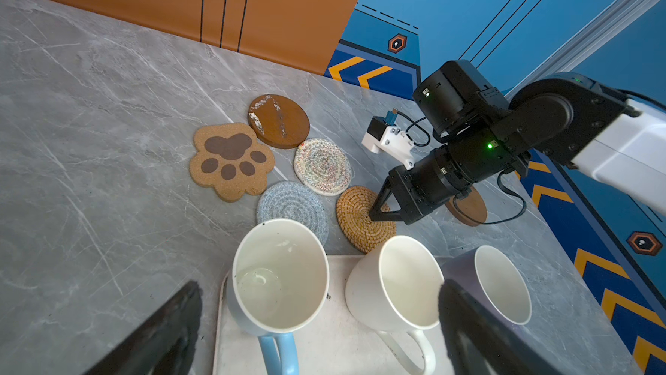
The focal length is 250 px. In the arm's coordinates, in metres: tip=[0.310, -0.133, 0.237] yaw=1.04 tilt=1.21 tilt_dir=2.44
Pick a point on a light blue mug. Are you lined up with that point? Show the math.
Light blue mug: at (282, 273)
Going straight down, the gripper lands at: (227, 352)
Offset right in the picture ~ 0.040 m
Offset up in the picture ~ 0.065 m
Picture right, in the arm's axes = (cos(yaw), sin(yaw)) = (cos(1.04), sin(1.04)) = (0.506, 0.862)
Picture up, in the arm's axes = (-sin(yaw), cos(yaw)) = (-0.862, 0.506)
Move = offset right * picture right + offset up * picture up = 0.040 * (0.506, 0.862) + 0.065 * (-0.862, 0.506) = (-0.036, 0.067) m
New position = tip + move = (0.310, -0.133) + (-0.036, 0.067) = (0.274, -0.066) m
Distance to move = sqrt((-0.036)**2 + 0.067**2) = 0.076 m
Lined up (within 0.02 m)? 0.076 >= 0.02, so no
